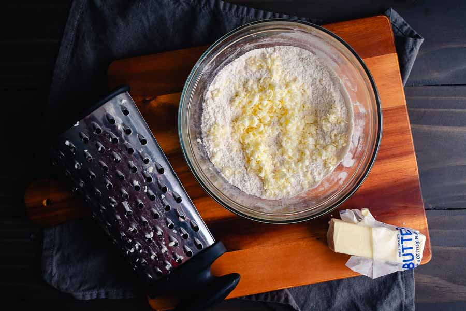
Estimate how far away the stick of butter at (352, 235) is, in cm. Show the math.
Edge pixels: (326, 234), (372, 241)
Real size ≈ 4.9 cm
Size in pixels = sqrt((372 - 326)^2 + (241 - 234)^2) = 47 px
Focal length ≈ 500 px
Depth = focal length * real size / size in pixels = 500 * 4.9 / 47 = 52.1 cm
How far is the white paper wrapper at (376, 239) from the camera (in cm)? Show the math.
Edge pixels: (328, 223), (420, 263)
Real size ≈ 10.6 cm
Size in pixels = sqrt((420 - 328)^2 + (263 - 223)^2) = 100 px
Depth = focal length * real size / size in pixels = 500 * 10.6 / 100 = 53.0 cm
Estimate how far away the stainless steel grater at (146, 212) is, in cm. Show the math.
Edge pixels: (84, 115), (204, 310)
Real size ≈ 23.5 cm
Size in pixels = sqrt((204 - 84)^2 + (310 - 115)^2) = 229 px
Depth = focal length * real size / size in pixels = 500 * 23.5 / 229 = 51.3 cm
